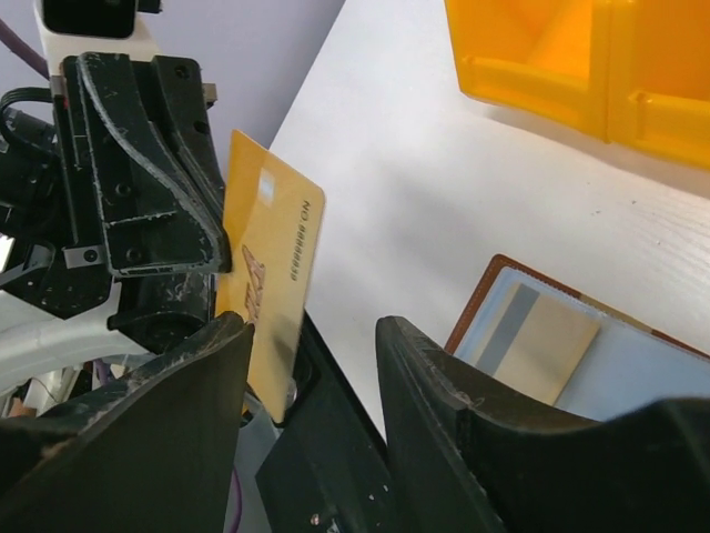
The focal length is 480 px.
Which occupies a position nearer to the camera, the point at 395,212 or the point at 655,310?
the point at 655,310

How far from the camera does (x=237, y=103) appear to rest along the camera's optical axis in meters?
0.634

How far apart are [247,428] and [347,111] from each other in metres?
0.341

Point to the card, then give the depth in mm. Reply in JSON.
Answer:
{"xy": [270, 267], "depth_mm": 150}

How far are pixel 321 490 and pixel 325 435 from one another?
3.9 centimetres

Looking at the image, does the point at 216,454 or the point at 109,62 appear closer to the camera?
the point at 216,454

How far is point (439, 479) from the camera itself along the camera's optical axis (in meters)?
0.074

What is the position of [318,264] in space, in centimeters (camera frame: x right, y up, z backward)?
(-3.5, 0.2, -46.0)

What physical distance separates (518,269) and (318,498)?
0.224m

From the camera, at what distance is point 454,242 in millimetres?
334

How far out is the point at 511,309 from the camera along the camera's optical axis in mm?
278

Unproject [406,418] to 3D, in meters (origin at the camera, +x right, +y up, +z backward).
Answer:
(0.011, -0.031, -0.101)

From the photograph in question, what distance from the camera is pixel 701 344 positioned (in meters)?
0.211

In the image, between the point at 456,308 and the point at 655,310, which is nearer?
the point at 655,310

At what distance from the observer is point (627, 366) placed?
8.84 inches

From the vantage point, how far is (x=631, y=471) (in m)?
0.036

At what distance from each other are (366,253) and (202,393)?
1.061 feet

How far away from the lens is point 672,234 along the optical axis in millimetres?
232
